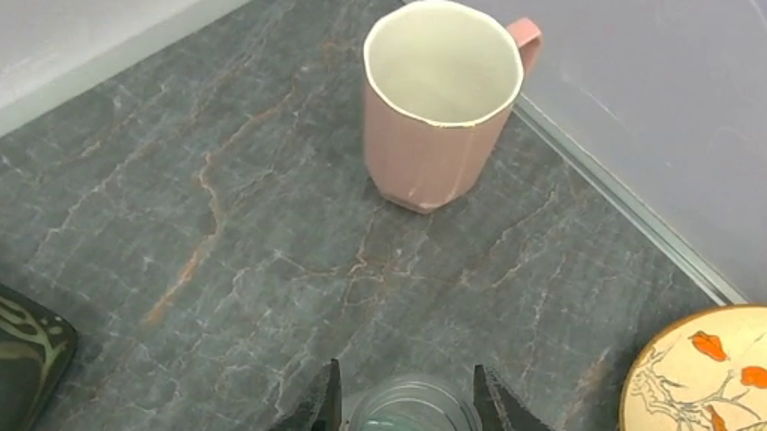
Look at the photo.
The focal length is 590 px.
1. Give the lateral move that would center the gripper on the black floral plate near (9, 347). (in cm) A rough figure will do.
22 centimetres to the left to line up with the black floral plate.
2. How far forward, along the gripper's axis, is the black floral plate from the tips of the jaws in cm? A rough figure will do.
11 centimetres forward.
